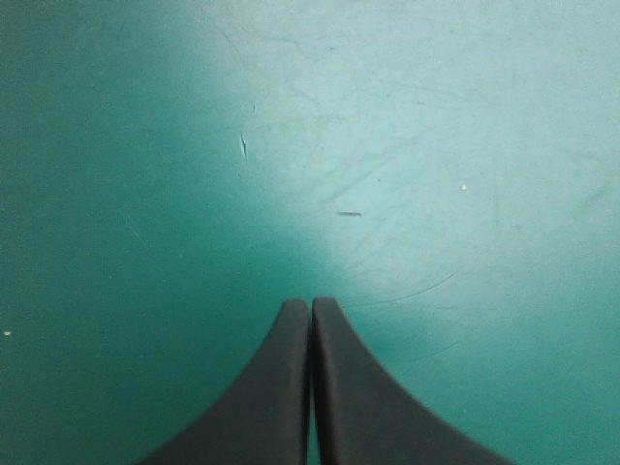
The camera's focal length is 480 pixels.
1. Which is farther out, the point at (254, 422) or the point at (466, 75)?
The point at (466, 75)
2. Quick sanity check: the point at (284, 67) more than 30 cm out from the camera? Reply YES or NO.
NO
3. need distance the point at (123, 432) to the point at (253, 304)
~6.5 cm
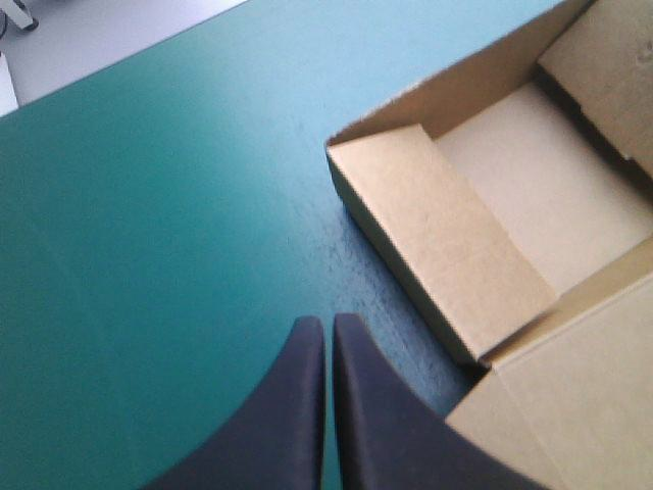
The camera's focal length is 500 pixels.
4. Which is farther out, the point at (440, 372) or the point at (58, 75)?
The point at (58, 75)
5. Quick sanity check: the point at (503, 98) more than 70 cm out from the camera? Reply YES or NO.
NO
6. need distance the point at (503, 98) to the point at (58, 75)
~129.8 cm
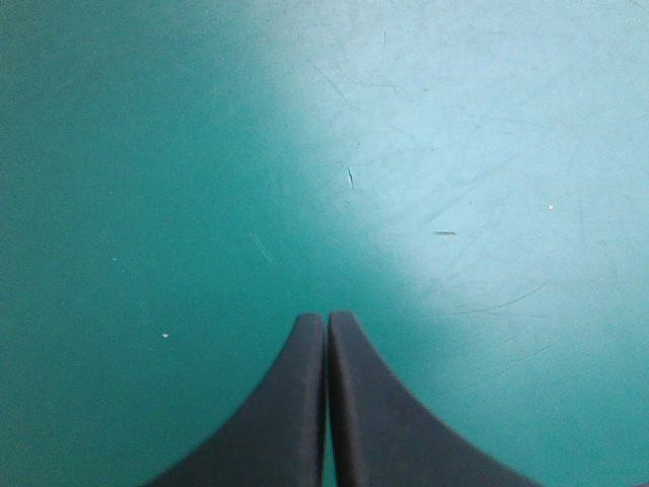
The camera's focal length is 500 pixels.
7. Which is farther out, the point at (244, 418) or the point at (179, 147)?
The point at (179, 147)
8. Quick sanity check: the point at (373, 358) more than 4 cm out from the camera? Reply YES or NO.
YES
9. need distance the point at (373, 358) to the point at (244, 418)
~2.8 cm
